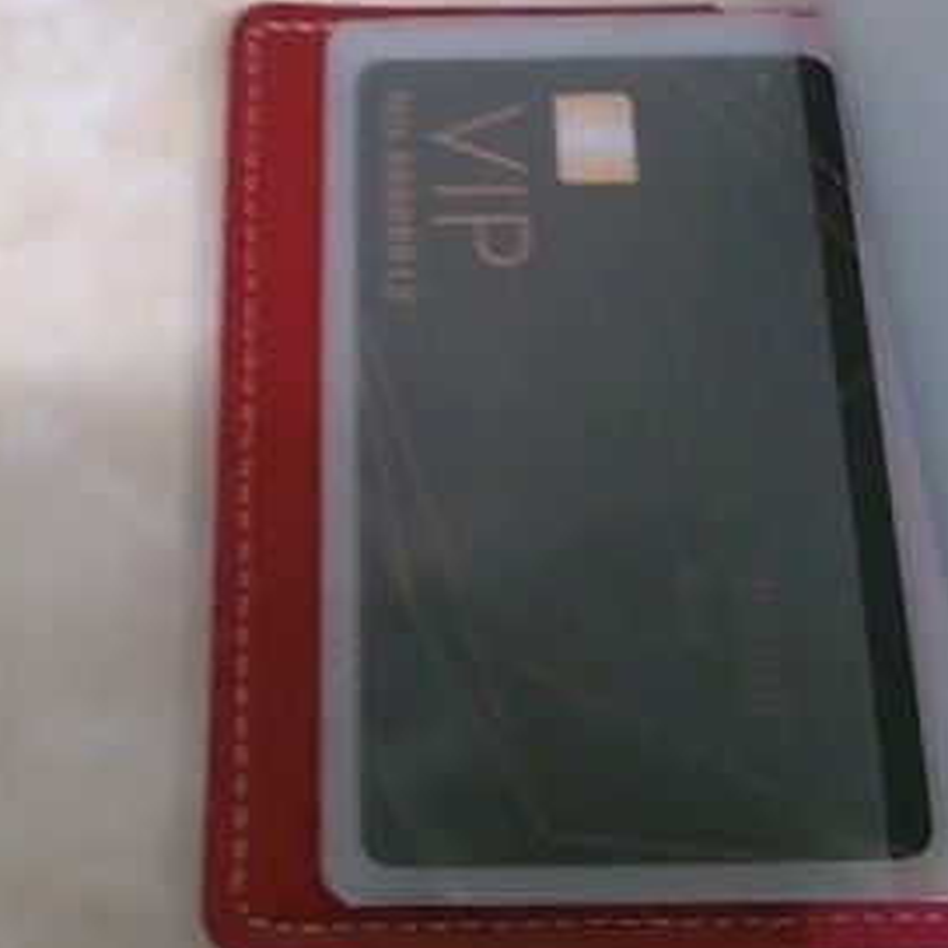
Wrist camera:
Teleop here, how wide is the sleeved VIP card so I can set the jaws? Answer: 0.059 m
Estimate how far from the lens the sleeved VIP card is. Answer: 0.138 m
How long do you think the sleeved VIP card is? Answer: 0.097 m
